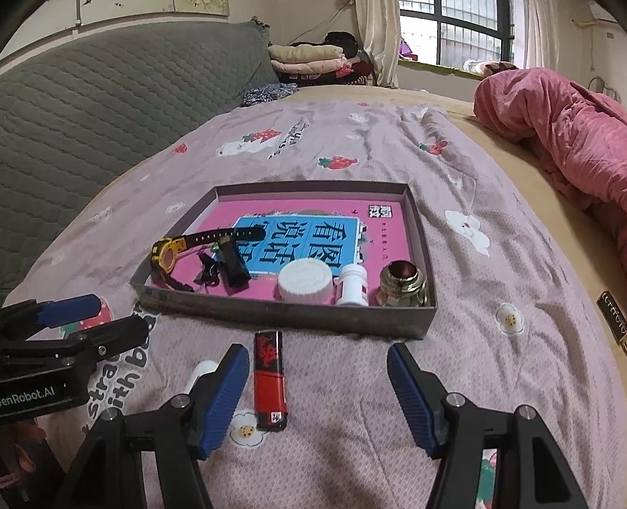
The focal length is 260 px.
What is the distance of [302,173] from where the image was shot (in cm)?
42.9

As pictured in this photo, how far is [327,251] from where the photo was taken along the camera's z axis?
0.287 m

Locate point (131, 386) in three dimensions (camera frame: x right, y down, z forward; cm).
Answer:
(-17.4, 11.8, 18.0)

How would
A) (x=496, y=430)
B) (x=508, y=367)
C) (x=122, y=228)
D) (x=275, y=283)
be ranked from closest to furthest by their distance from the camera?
(x=496, y=430)
(x=508, y=367)
(x=275, y=283)
(x=122, y=228)

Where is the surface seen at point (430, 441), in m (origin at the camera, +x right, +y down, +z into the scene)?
(0.035, 0.055, 0.058)

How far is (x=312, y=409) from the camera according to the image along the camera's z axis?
0.542 ft

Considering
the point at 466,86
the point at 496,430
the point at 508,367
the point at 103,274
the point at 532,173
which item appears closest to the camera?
the point at 496,430

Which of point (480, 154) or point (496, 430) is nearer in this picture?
point (496, 430)

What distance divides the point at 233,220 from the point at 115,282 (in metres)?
0.194

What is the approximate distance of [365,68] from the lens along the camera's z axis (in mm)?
1796

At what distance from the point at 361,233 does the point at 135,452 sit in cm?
29.5

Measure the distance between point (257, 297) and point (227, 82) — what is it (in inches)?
50.27

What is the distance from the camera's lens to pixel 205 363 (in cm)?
18.7

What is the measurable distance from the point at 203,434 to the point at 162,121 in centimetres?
101.5

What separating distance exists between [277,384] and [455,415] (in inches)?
5.66

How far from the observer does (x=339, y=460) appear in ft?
0.444

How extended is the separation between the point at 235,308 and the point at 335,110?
739mm

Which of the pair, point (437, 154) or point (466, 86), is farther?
point (466, 86)

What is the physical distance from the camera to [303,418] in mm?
162

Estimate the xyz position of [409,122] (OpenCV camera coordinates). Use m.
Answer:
(0.265, -0.381, 0.643)

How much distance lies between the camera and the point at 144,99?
2.118 ft

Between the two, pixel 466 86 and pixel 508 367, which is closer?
pixel 508 367

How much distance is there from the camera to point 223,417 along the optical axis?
0.077 metres
